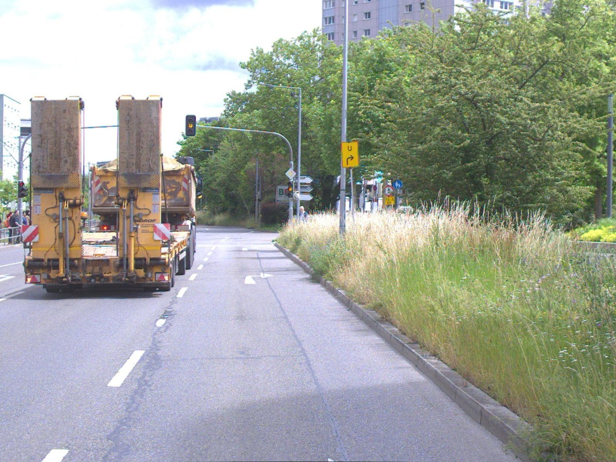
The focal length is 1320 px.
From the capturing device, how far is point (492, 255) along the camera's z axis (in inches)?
651

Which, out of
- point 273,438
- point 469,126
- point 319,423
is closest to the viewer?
point 273,438

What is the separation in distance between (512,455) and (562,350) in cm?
182

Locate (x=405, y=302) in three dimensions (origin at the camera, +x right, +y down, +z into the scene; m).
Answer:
(1.13, 0.82, 15.35)

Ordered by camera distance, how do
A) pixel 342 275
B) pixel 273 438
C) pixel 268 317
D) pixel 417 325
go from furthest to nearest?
pixel 342 275 > pixel 268 317 > pixel 417 325 > pixel 273 438

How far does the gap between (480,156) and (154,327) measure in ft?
55.5

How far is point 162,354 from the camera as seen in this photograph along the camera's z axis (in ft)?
46.4

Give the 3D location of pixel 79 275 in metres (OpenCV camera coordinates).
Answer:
(-3.94, 0.76, 22.69)

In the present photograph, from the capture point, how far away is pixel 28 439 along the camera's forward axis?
877cm

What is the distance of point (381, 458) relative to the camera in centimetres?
817

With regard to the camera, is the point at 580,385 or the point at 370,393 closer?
the point at 580,385

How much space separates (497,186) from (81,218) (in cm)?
1330

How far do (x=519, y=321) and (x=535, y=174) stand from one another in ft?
75.8

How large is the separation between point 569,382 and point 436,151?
24.4 m

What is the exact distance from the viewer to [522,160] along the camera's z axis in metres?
33.6

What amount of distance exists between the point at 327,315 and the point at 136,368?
6.91 meters

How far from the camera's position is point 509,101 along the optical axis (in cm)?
3342

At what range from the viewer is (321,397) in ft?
35.8

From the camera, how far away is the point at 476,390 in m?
10.3

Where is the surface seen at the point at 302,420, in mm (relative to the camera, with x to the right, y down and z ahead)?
(-38, 1371, 9586)

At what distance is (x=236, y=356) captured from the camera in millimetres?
13819

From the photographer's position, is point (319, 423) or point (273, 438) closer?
point (273, 438)

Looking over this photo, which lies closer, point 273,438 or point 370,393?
point 273,438
